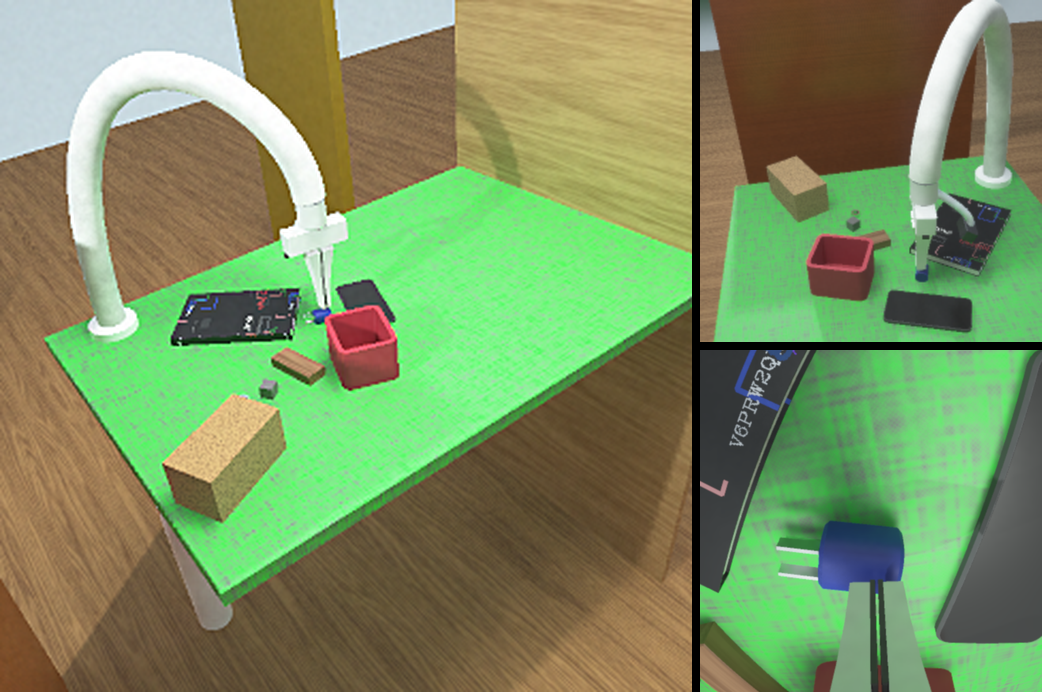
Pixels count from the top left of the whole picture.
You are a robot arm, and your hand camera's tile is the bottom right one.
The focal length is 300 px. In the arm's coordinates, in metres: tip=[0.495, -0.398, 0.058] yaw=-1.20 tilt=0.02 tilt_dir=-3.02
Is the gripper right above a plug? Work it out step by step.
Plug: pixel (848, 555)
Where the gripper would land: (876, 585)
Offset right in the picture ≈ -0.009 m
Offset up in the picture ≈ 0.013 m
Picture right, in the arm's axes = (cos(yaw), sin(yaw)) = (cos(-1.20), sin(-1.20)) = (0.362, -0.932)
Picture up, in the arm's axes = (-sin(yaw), cos(yaw)) = (0.932, 0.362)
Move = offset right * picture right + offset up * picture up = -0.009 * (0.362, -0.932) + 0.013 * (0.932, 0.362) = (0.009, 0.013) m
New position = tip + move = (0.495, -0.398) + (0.009, 0.013) = (0.504, -0.385) m
Length of the move = sqrt(0.009^2 + 0.013^2) = 0.016 m
Lined up (within 0.02 m)? 0.016 < 0.02, so yes
